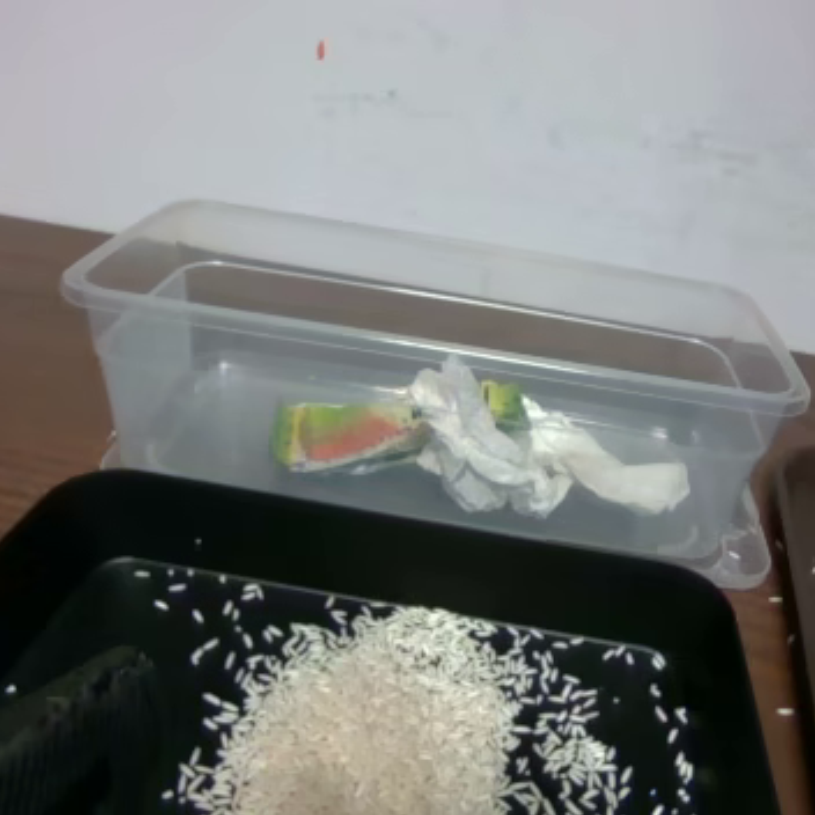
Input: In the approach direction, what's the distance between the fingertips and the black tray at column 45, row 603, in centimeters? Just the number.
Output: 15.5
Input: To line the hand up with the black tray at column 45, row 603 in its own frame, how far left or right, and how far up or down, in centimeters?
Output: 17.3 left and 11.8 down
